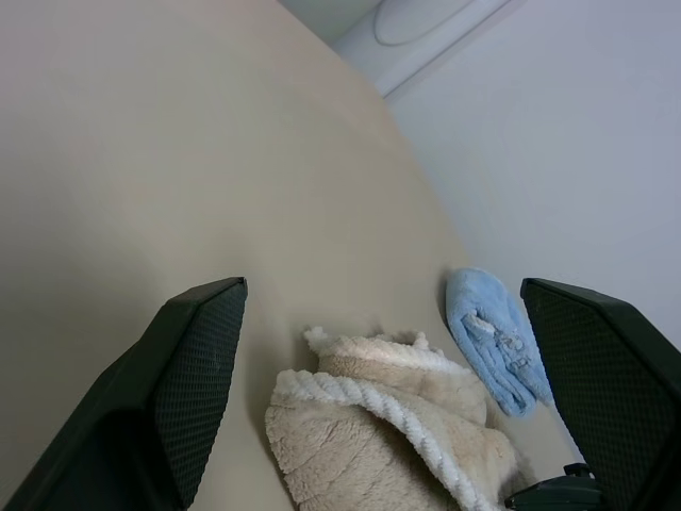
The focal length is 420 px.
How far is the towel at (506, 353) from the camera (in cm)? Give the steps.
Real size ≈ 14.5 cm
Edges: (452, 274), (537, 398)
Size in pixels = √((537 - 452)² + (398 - 274)²) = 150 px
Depth = focal length · real size / size in pixels = 420 · 14.5 / 150 = 40.6 cm
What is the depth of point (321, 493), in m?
0.149
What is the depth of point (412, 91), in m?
0.882
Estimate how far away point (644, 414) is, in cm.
6.3
